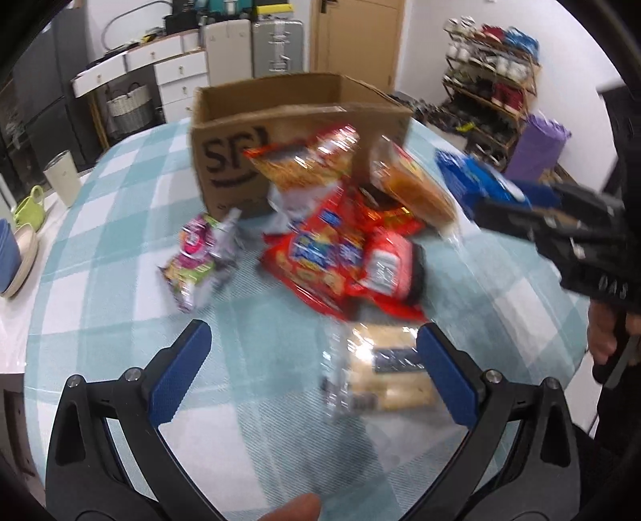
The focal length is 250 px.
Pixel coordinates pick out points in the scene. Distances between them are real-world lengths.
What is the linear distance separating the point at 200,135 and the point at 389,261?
8.71 inches

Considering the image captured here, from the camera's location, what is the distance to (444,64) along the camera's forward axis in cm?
185.8

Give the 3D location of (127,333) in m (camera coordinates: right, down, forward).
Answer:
(-0.205, 0.090, 0.203)

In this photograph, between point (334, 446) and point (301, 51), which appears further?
point (301, 51)

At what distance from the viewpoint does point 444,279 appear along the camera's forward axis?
265 millimetres

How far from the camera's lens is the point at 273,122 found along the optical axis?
22.5cm

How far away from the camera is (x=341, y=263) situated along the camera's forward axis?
0.214 m

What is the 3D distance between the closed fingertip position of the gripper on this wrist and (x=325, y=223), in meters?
0.100

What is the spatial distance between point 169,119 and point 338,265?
8.144 feet

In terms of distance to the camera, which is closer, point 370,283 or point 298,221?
point 370,283

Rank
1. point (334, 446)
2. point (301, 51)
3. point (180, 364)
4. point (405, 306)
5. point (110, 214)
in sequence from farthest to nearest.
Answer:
point (301, 51) → point (110, 214) → point (405, 306) → point (334, 446) → point (180, 364)

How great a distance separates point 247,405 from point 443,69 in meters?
3.133

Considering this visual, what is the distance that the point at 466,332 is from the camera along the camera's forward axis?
8.66 inches

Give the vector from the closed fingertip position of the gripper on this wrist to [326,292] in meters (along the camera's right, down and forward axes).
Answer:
(0.011, 0.003, 0.088)

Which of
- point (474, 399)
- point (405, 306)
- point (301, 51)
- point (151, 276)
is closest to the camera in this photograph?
point (474, 399)

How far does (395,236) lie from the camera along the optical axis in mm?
240

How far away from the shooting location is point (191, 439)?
5.75 inches

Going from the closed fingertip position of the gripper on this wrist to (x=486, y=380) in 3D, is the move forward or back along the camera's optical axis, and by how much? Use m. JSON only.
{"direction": "back", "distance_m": 0.070}

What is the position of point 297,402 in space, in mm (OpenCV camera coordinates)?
(-14, 128, 180)

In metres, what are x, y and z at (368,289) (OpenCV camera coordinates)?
(0.049, 0.035, 0.214)

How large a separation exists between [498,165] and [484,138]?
28.2 centimetres

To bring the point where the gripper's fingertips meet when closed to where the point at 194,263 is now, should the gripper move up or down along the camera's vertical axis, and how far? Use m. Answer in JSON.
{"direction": "up", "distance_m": 0.023}

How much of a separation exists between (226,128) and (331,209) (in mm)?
133

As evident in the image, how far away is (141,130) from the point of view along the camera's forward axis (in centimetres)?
175.6

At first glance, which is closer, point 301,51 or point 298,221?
point 298,221

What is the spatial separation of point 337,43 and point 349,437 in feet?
10.986

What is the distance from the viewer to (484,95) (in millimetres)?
1464
